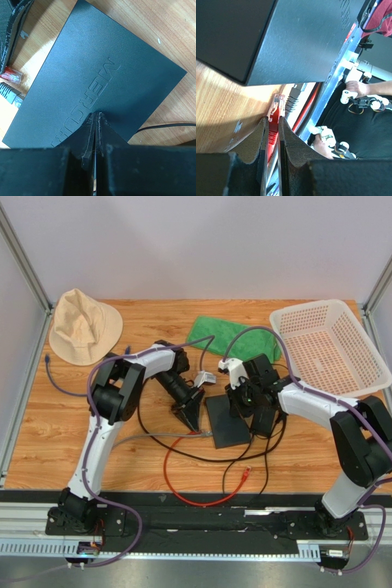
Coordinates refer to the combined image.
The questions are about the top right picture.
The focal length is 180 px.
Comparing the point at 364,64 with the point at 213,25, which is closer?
the point at 213,25

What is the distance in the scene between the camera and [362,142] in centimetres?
91.4

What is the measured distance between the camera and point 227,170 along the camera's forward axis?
32 mm

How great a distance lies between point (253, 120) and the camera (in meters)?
0.127

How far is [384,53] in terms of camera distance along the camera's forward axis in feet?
14.411

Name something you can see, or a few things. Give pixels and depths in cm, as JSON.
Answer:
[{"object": "red plug", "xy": [276, 110], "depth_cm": 14.3}]

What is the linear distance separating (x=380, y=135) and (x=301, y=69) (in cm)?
95.3

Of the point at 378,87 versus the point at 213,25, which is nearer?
the point at 213,25

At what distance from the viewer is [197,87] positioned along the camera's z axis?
61 millimetres

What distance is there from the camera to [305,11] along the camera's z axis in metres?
0.056

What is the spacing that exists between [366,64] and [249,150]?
4.814m

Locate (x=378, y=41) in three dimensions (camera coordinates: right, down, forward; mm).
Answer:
(1997, -1346, 4465)

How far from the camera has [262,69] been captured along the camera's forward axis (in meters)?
0.046

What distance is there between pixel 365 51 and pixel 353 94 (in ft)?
13.334

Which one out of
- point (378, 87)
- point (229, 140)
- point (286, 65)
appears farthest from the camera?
point (378, 87)

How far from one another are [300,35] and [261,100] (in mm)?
71

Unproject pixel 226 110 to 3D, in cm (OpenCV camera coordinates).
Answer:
(-3.5, 0.6, 8.7)

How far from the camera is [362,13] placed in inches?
14.81
